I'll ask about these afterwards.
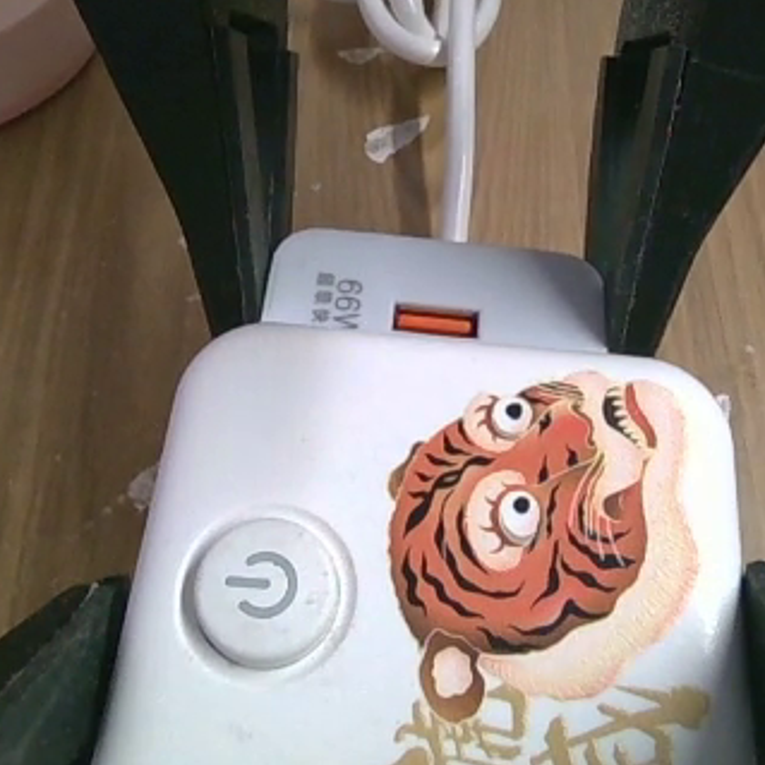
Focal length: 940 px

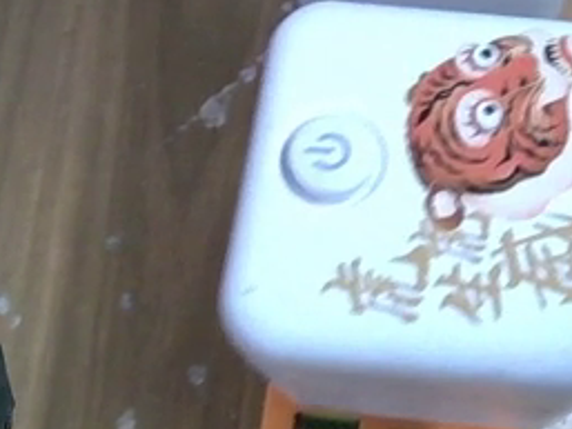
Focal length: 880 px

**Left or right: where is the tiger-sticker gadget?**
right

